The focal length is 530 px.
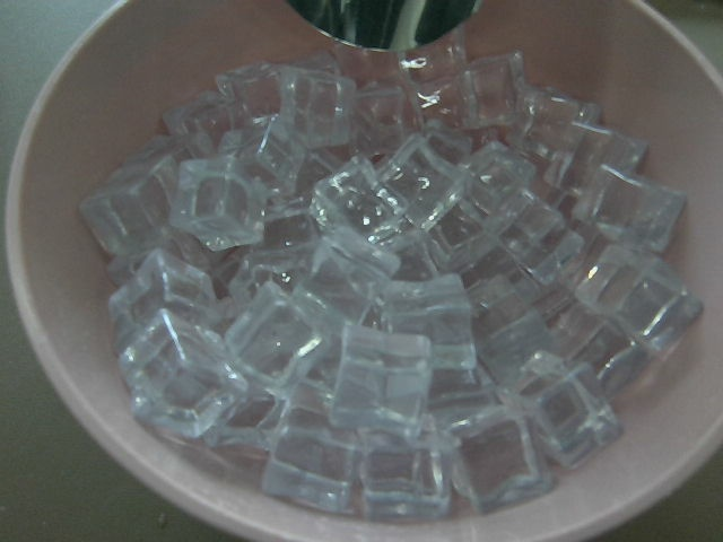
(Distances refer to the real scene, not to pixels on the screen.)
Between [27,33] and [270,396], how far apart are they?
25.7 centimetres

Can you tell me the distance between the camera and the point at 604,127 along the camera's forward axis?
0.204m

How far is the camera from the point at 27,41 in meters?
0.280

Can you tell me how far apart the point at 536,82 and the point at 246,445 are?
179mm

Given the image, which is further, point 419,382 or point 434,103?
point 434,103

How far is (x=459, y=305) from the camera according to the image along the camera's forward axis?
0.172 meters

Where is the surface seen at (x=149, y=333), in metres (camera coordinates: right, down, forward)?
(-0.062, 0.017, 0.152)

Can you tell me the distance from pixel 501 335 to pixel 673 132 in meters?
0.093

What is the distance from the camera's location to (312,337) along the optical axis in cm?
16.7

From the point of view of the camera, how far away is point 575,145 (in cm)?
20.7

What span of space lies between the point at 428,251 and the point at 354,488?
0.288 feet

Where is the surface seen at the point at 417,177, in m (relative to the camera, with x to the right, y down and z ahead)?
(0.021, -0.037, 0.204)

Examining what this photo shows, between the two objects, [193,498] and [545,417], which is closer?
[193,498]

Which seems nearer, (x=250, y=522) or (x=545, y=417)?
(x=250, y=522)

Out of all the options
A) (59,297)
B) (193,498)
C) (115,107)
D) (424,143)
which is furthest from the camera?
(424,143)

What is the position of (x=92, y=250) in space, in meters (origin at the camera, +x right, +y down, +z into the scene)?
(-0.089, -0.008, 0.172)

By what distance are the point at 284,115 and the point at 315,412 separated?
0.118 metres

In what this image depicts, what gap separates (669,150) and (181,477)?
187mm

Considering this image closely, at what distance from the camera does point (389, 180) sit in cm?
20.2

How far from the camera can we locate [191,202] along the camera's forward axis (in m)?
0.181

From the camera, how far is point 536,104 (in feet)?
0.703

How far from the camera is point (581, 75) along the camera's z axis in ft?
0.669

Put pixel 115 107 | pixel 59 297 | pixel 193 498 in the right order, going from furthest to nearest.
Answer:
pixel 115 107
pixel 59 297
pixel 193 498
